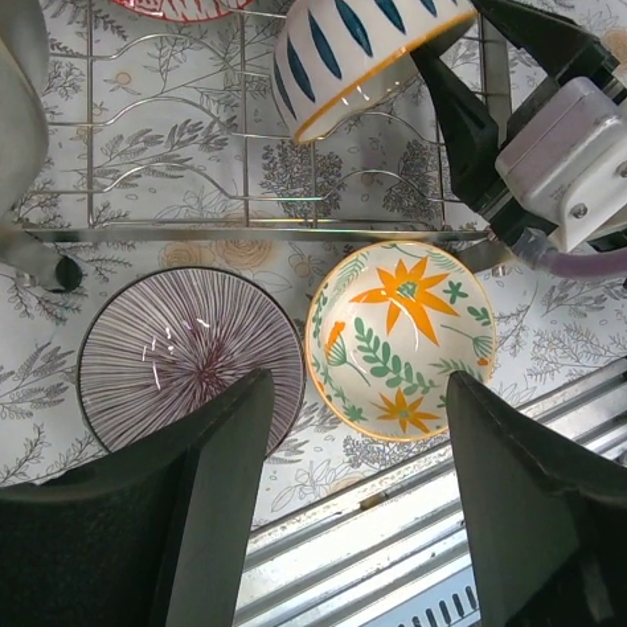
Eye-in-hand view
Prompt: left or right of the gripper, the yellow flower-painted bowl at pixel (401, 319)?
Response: Right

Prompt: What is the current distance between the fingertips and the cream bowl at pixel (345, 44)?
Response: Roughly 14.8 cm

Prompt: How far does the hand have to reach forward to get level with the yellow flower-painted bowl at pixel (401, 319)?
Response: Roughly 14.6 cm

